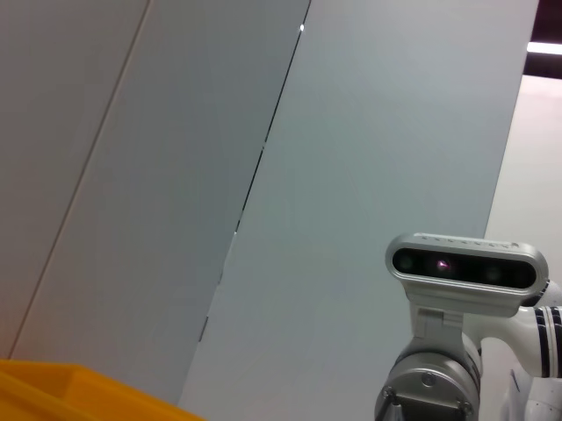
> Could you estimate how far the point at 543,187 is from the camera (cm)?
The depth is 251.1 centimeters.
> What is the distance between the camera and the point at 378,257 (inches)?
Looks like 33.9 inches.
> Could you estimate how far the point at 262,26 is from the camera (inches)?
Its depth is about 34.3 inches.
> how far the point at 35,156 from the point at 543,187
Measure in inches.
Just about 97.8 inches.
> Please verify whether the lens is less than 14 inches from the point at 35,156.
no
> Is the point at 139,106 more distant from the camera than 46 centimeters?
yes
